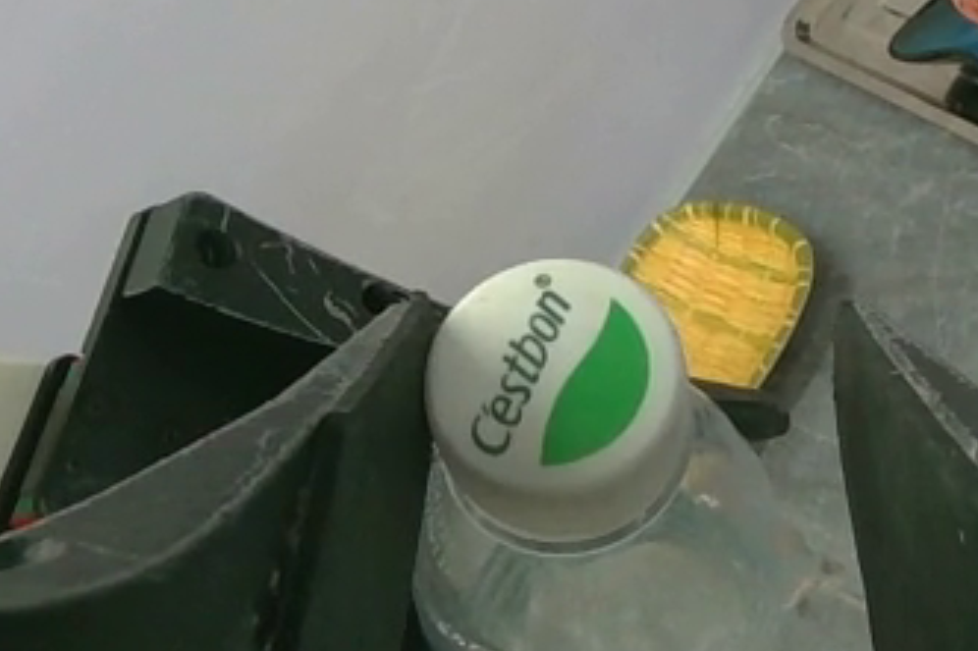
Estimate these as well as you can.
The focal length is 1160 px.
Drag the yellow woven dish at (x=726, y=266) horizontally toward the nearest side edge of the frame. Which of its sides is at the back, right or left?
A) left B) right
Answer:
A) left
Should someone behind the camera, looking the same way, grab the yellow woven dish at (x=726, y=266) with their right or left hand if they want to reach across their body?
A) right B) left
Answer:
B) left
